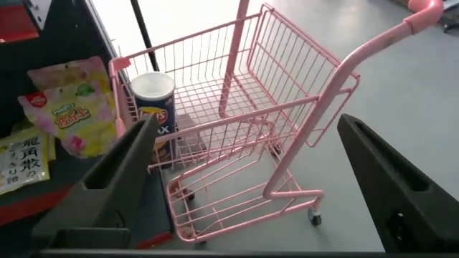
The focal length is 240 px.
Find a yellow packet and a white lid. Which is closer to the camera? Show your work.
Yellow packet: at (24, 170), depth ≈ 59.9 cm
White lid: at (153, 84), depth ≈ 37.1 cm
Comparison: 37.1 < 59.9
Closer to the camera: white lid
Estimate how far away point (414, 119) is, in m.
1.511
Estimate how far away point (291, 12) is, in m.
2.466
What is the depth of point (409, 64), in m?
1.842
